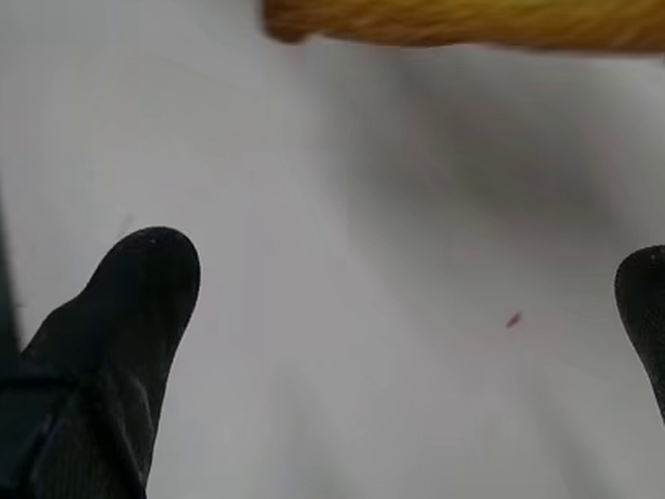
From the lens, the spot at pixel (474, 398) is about 21.8 centimetres away.
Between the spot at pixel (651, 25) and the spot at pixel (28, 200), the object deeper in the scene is the spot at pixel (28, 200).
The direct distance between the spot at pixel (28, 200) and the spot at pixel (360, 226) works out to 14.1 centimetres.
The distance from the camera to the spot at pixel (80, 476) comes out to 6.5 centimetres.
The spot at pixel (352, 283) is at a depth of 23.6 centimetres.
